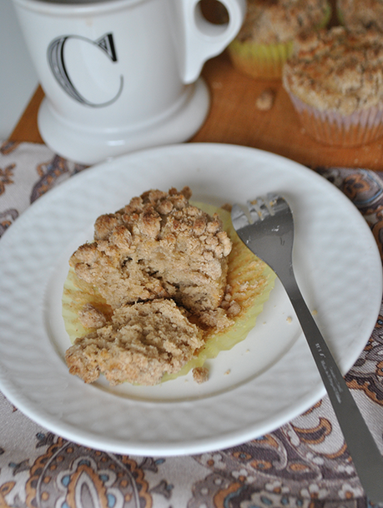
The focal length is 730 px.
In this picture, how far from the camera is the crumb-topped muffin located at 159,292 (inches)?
14.8 inches.

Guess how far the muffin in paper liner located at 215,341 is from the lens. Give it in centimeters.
36.4 centimeters.

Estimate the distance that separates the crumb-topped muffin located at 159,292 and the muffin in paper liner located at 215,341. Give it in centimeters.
3.9 centimeters.

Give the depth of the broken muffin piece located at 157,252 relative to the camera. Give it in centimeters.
37.7 centimeters.

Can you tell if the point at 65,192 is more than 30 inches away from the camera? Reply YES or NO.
NO.

